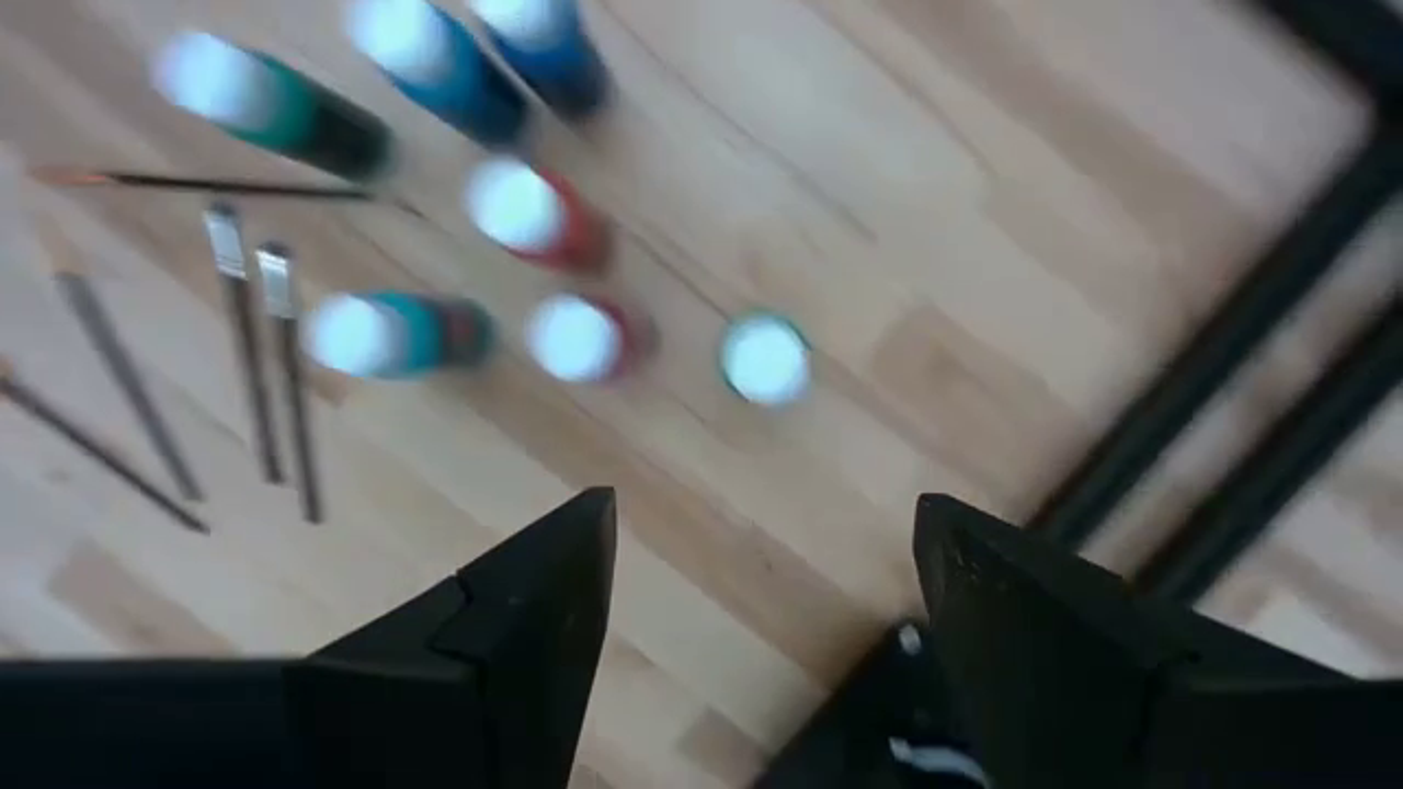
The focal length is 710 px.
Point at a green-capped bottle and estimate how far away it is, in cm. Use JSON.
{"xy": [766, 358], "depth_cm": 23.7}
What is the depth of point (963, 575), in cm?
8.8
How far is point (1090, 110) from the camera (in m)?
0.315
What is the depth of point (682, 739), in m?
0.355
